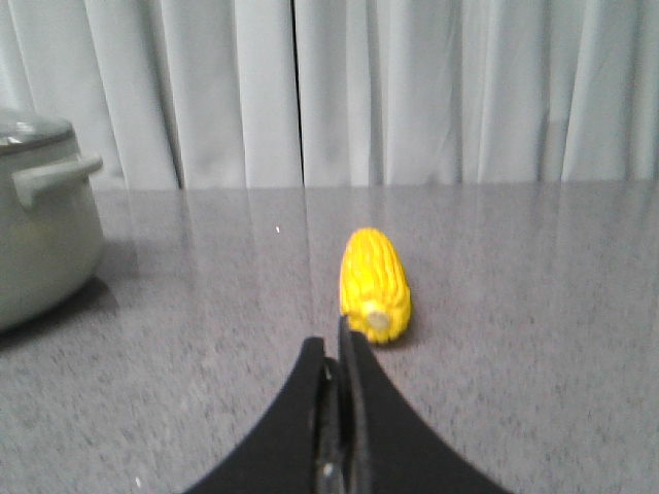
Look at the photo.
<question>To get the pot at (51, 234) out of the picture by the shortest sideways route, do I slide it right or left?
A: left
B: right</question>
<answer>A: left</answer>
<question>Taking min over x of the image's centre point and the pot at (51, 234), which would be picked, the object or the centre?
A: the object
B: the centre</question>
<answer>A: the object</answer>
